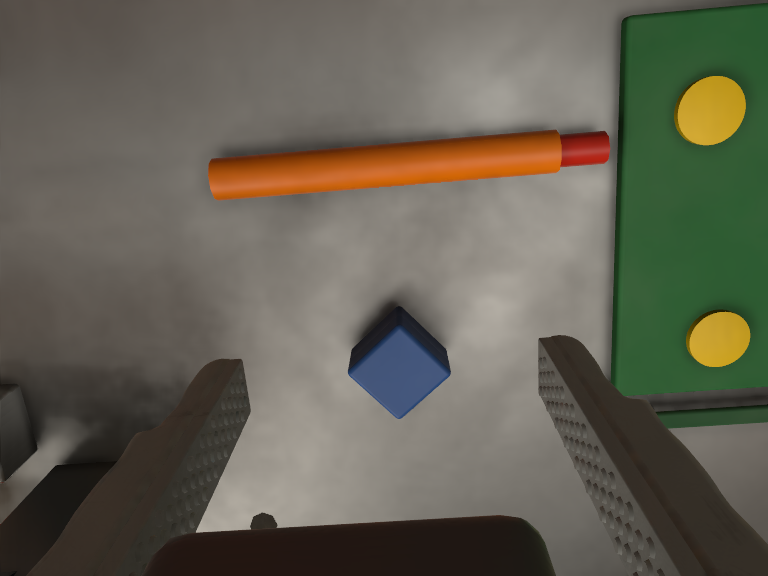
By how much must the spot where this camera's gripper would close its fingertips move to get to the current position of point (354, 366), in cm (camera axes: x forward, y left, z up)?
(6.8, 1.4, -0.7)

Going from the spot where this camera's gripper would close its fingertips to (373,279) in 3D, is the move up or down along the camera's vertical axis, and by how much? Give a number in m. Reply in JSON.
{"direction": "up", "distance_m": 0.028}

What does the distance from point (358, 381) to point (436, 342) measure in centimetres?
3.8

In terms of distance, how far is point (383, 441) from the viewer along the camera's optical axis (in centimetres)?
27.2

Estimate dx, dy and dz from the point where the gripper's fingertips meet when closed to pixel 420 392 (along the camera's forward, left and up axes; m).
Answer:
(0.070, -0.012, -0.017)

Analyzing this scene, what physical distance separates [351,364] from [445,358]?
3.8 centimetres

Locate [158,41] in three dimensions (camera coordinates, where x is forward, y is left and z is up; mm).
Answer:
(224, 84, 92)

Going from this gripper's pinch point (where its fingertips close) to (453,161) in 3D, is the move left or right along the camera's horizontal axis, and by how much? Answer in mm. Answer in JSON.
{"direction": "right", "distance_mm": 23}

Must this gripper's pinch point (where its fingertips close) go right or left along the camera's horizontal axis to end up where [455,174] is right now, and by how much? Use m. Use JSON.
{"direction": "right", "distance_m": 0.025}

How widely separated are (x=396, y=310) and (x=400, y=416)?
0.043m

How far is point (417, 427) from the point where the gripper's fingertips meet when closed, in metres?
0.111

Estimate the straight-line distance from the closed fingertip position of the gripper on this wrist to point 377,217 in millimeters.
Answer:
92

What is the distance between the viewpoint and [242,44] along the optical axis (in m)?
0.224

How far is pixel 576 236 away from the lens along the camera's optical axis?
0.797 ft

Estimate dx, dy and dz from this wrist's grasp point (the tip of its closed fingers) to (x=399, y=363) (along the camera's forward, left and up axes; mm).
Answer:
(67, -4, -5)

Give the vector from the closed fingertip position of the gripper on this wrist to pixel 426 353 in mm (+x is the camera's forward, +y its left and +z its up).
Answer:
(66, -14, -1)

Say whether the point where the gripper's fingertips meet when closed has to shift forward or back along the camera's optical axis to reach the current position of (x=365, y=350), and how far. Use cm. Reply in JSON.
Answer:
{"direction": "forward", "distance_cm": 7.1}

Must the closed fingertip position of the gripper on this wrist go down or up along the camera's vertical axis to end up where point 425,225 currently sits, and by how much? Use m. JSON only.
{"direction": "up", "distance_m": 0.049}

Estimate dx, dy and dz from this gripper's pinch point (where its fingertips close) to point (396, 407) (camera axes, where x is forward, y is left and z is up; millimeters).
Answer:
(72, -3, -23)

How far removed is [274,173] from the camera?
0.222 m
